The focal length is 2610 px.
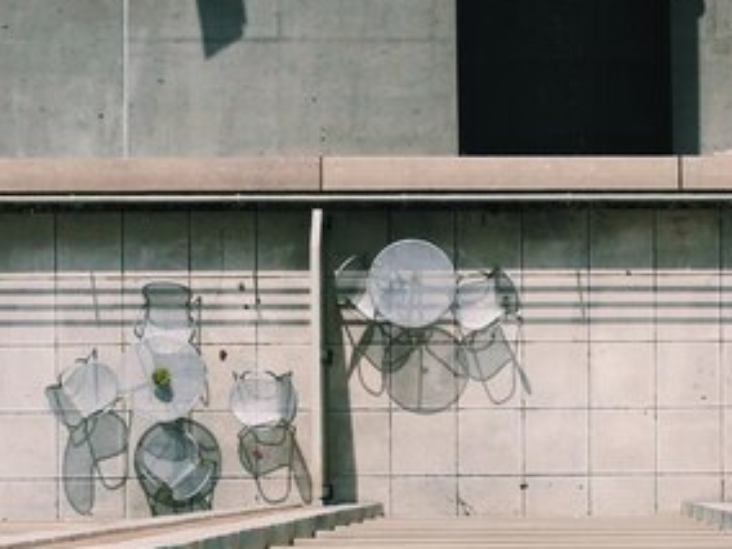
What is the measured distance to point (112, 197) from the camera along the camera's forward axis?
29.8 m

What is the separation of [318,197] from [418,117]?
719cm

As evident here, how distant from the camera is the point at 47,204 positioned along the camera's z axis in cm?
3000

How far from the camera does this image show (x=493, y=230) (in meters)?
30.3

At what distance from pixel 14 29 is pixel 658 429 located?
1210 centimetres

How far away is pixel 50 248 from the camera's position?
99.0 feet

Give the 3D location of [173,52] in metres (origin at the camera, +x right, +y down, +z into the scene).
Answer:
(-2.70, -3.12, 36.83)

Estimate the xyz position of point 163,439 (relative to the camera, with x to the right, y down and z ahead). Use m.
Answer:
(-2.31, 1.89, 29.97)

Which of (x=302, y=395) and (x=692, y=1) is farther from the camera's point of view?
(x=692, y=1)

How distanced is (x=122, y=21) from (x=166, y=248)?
7534 millimetres

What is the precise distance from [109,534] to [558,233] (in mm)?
13499

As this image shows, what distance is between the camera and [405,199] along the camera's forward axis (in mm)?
29742

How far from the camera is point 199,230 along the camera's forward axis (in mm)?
30194

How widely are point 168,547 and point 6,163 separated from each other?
53.2ft

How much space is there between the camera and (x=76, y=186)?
29734mm

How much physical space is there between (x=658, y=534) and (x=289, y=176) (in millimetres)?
10168

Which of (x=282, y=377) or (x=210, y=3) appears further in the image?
(x=210, y=3)

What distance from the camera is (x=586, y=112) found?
3267 centimetres

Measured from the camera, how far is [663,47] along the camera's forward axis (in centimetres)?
3366

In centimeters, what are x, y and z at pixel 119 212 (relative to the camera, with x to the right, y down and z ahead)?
(-283, -71, 3018)

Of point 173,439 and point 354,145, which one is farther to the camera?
point 354,145
